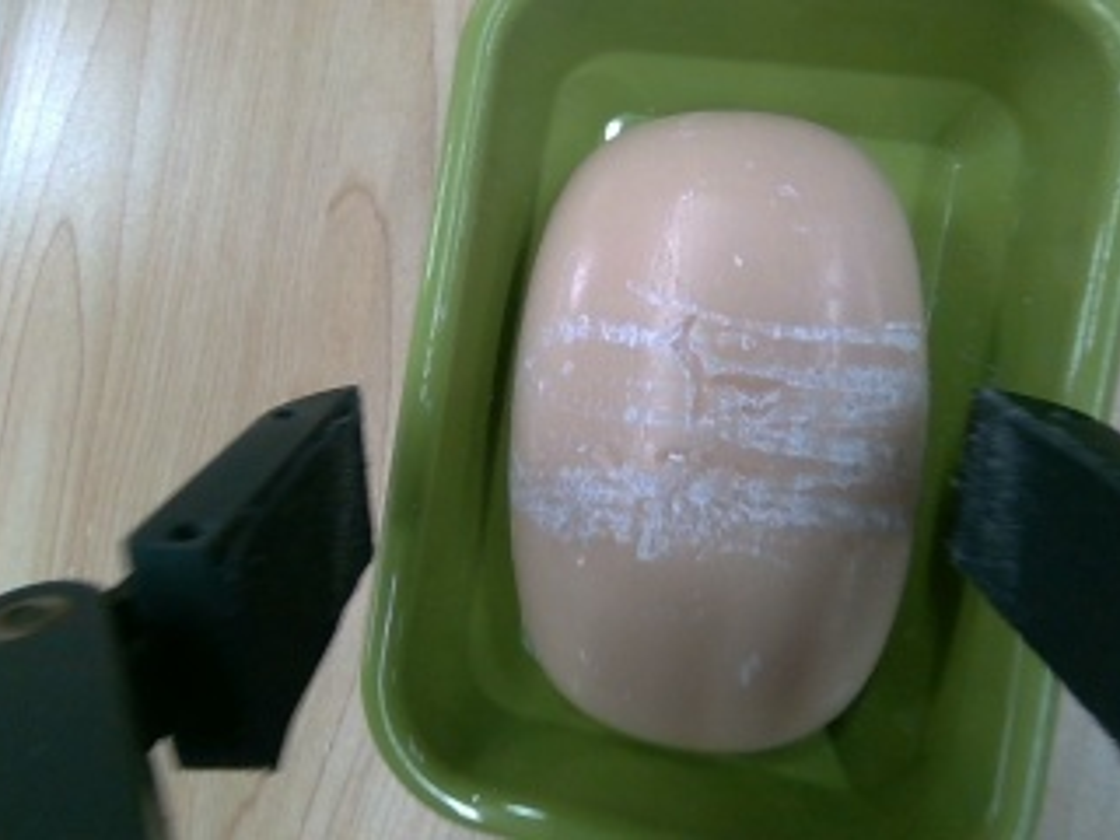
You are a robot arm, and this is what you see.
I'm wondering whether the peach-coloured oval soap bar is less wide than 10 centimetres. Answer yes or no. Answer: yes
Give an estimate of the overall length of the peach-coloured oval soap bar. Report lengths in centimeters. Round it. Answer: 9
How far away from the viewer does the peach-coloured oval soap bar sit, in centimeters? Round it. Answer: 10
